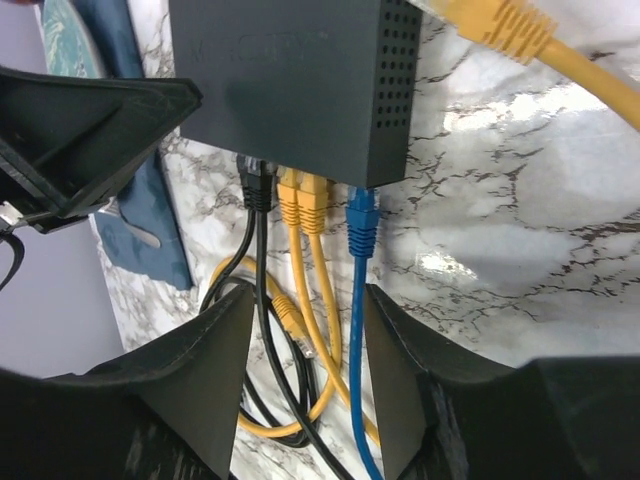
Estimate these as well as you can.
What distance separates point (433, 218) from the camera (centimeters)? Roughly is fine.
It's about 16 cm away.
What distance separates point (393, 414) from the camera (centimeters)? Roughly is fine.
Maybe 9 cm.
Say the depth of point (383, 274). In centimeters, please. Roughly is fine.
About 19 cm.
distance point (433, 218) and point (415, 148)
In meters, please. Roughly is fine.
approx 0.03 m
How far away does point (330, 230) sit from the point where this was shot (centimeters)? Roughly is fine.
The camera is 21 cm from point (330, 230).
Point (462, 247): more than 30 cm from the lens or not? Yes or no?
no
